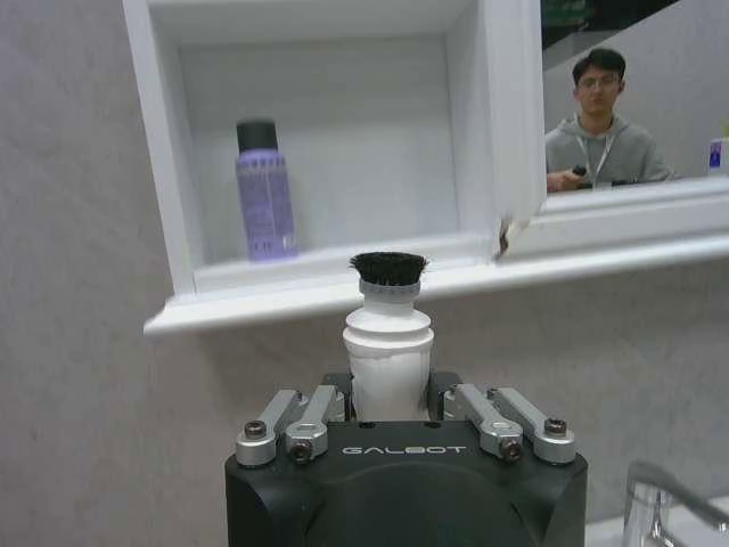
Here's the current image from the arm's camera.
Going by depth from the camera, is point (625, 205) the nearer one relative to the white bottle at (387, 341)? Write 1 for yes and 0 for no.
0

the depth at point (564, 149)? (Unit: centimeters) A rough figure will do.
Looks like 41 cm.

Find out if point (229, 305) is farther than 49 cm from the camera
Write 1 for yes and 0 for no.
0

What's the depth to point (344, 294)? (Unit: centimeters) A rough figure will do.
The depth is 36 cm.

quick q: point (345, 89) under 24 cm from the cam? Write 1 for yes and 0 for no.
0

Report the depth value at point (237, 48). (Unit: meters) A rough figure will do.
0.43 m, roughly.

